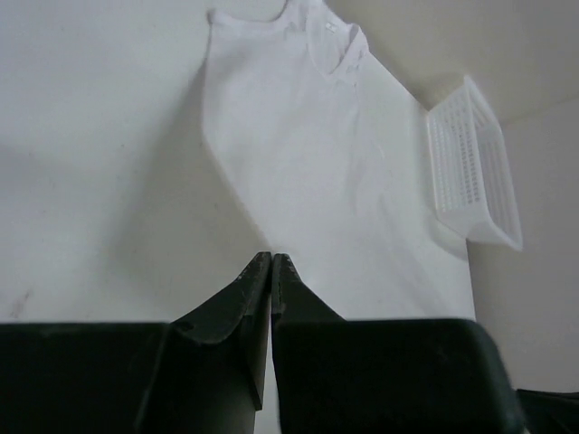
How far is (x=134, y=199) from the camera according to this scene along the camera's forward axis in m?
0.292

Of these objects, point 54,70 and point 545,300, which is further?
point 545,300

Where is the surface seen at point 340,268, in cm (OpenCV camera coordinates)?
(7.6, 6.1, 46.5)

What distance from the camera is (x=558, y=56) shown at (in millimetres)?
689

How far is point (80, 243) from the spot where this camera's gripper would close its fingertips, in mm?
180

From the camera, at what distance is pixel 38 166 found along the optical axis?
24.9 centimetres

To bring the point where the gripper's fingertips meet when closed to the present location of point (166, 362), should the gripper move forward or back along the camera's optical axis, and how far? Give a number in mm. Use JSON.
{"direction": "back", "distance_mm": 118}

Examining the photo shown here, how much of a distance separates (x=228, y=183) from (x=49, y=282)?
0.595 feet

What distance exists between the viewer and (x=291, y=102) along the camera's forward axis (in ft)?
1.533

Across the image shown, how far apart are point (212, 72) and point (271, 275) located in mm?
325

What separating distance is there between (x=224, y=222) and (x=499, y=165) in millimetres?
777

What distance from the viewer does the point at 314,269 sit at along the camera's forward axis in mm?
428

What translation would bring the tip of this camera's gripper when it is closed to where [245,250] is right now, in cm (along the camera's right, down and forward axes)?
(-3.3, 1.2, 21.2)

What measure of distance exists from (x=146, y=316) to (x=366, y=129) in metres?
0.464

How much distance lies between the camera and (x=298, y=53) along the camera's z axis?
502mm

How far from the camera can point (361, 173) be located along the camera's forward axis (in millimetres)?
552

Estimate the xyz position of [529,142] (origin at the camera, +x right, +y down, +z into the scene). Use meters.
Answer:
(0.586, -0.189, 0.828)

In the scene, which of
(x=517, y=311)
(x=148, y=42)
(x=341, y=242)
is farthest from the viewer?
(x=517, y=311)

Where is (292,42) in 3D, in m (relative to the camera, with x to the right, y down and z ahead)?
(0.014, -0.256, 0.499)

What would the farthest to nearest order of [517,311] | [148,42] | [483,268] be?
[483,268] > [517,311] > [148,42]

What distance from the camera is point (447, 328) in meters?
0.033

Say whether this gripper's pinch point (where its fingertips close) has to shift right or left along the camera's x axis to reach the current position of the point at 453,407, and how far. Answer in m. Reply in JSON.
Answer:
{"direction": "right", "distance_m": 0.019}

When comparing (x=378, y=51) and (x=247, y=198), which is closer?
(x=247, y=198)

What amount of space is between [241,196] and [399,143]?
421mm

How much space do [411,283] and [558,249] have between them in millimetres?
393

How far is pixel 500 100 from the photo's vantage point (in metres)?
0.817

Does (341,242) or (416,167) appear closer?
(341,242)
